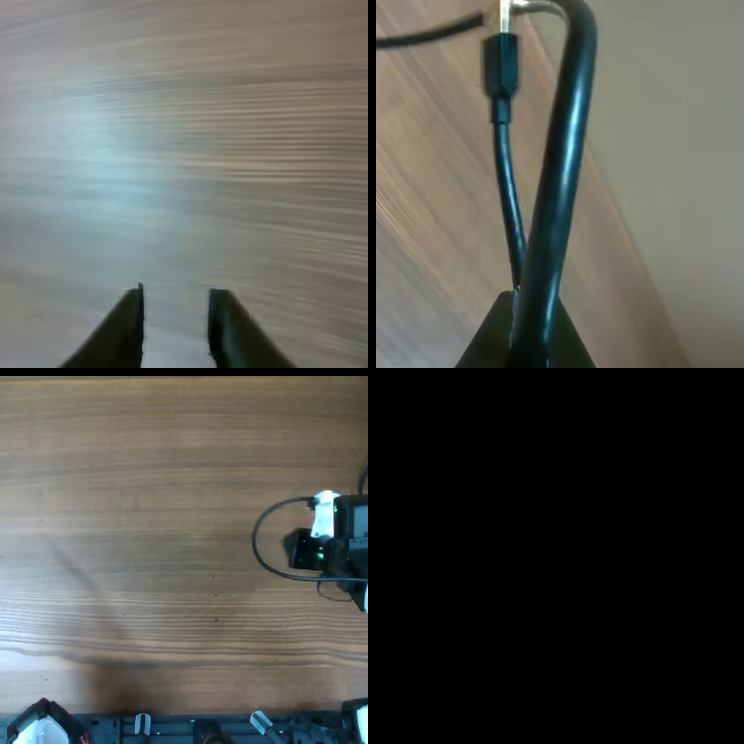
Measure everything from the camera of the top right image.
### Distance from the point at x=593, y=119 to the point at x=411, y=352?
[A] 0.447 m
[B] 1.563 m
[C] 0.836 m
[A] 0.447 m

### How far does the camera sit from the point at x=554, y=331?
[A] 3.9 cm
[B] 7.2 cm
[B] 7.2 cm

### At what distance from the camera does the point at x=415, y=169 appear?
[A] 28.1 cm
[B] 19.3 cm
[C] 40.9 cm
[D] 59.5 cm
[C] 40.9 cm

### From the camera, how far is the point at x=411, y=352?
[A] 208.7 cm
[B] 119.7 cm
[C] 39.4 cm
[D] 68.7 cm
[C] 39.4 cm

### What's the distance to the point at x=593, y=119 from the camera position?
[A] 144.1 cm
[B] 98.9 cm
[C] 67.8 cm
[C] 67.8 cm

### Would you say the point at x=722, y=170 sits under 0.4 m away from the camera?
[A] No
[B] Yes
[A] No

